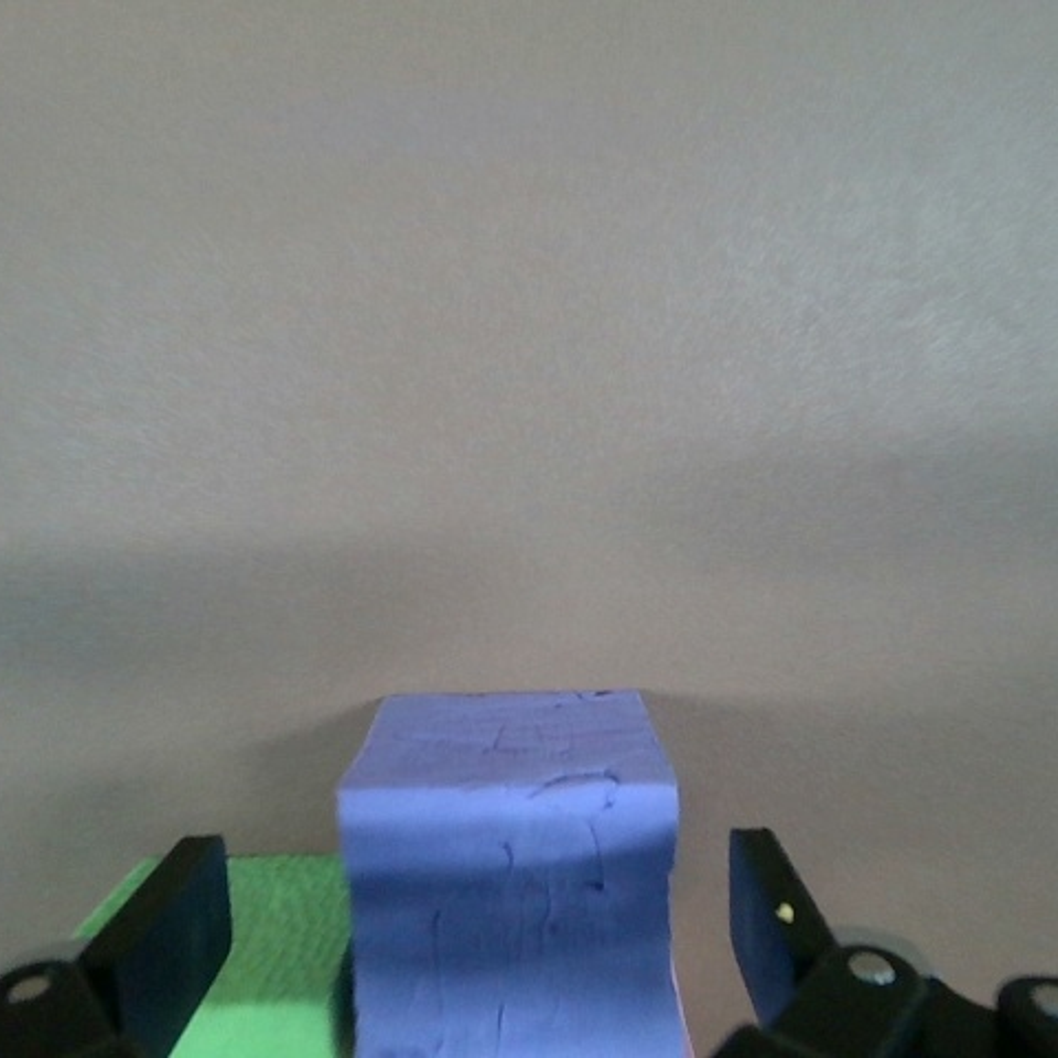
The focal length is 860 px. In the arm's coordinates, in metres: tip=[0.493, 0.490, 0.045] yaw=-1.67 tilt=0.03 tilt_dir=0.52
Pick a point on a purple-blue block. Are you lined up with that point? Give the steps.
Purple-blue block: at (505, 821)
Going straight down, the gripper lands at: (482, 843)
Offset right in the picture ≈ 0.005 m
Offset up in the picture ≈ 0.011 m
Picture right, in the arm's axes = (cos(yaw), sin(yaw)) = (cos(-1.67), sin(-1.67)) = (-0.099, -0.995)
Picture up, in the arm's axes = (-sin(yaw), cos(yaw)) = (0.995, -0.099)
Move = offset right · picture right + offset up · picture up = 0.005 · (-0.099, -0.995) + 0.011 · (0.995, -0.099) = (0.010, -0.006) m
Target = tip + move = (0.493, 0.490) + (0.010, -0.006) = (0.503, 0.484) m
Distance to move = √(0.010² + (-0.006)²) = 0.012 m
Lined up (within 0.02 m)? 0.012 < 0.02, so yes
